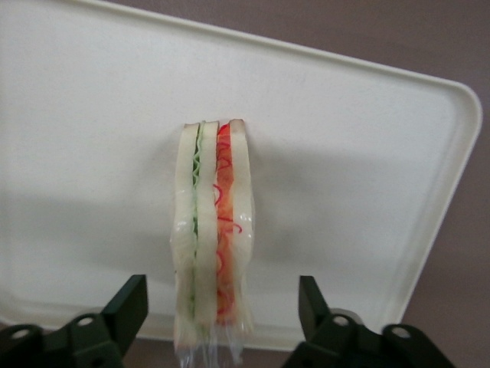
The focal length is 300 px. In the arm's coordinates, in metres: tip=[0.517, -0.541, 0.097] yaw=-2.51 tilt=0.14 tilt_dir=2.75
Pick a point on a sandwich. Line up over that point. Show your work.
Sandwich: at (212, 230)
Spot straight below the gripper: (224, 276)
Offset right in the image ≈ -0.006 m
Offset up in the image ≈ 0.023 m
Image right, in the arm's axes = (cos(yaw), sin(yaw)) = (cos(-2.51), sin(-2.51)) = (-0.807, -0.590)
Image up, in the arm's axes = (-sin(yaw), cos(yaw)) = (0.590, -0.807)
Move = offset right × image right + offset up × image up = -0.006 × (-0.807, -0.590) + 0.023 × (0.590, -0.807) = (0.018, -0.015) m
Target = tip + move = (0.517, -0.541) + (0.018, -0.015) = (0.535, -0.556) m
Distance to move = √(0.018² + (-0.015)²) = 0.023 m
Already lined up (within 0.02 m)? 0.023 ≥ 0.02, so no
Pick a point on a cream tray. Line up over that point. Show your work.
Cream tray: at (344, 138)
Spot straight below the gripper: (224, 276)
Offset right in the image ≈ 0.101 m
Offset up in the image ≈ 0.066 m
Image right, in the arm's axes = (cos(yaw), sin(yaw)) = (cos(-2.51), sin(-2.51)) = (-0.807, -0.590)
Image up, in the arm's axes = (-sin(yaw), cos(yaw)) = (0.590, -0.807)
Move = offset right × image right + offset up × image up = 0.101 × (-0.807, -0.590) + 0.066 × (0.590, -0.807) = (-0.043, -0.113) m
Target = tip + move = (0.517, -0.541) + (-0.043, -0.113) = (0.474, -0.654) m
Distance to move = √((-0.043)² + (-0.113)²) = 0.121 m
Already lined up (within 0.02 m)? 0.121 ≥ 0.02, so no
